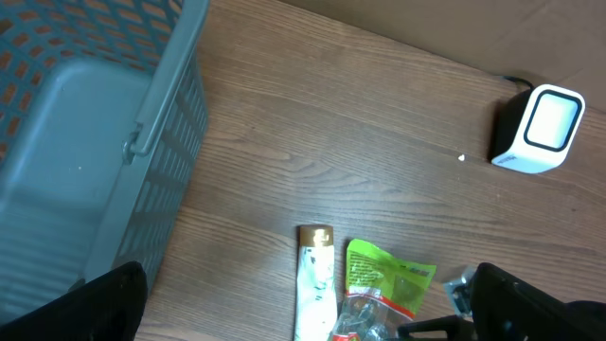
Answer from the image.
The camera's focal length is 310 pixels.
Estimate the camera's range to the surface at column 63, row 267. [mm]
416
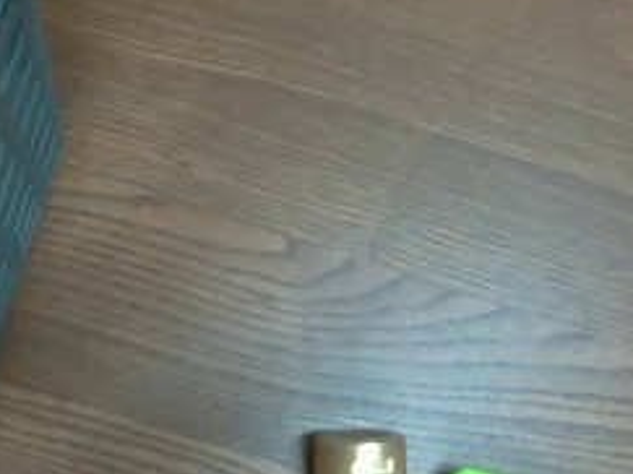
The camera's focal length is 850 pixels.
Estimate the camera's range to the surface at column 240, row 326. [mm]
470
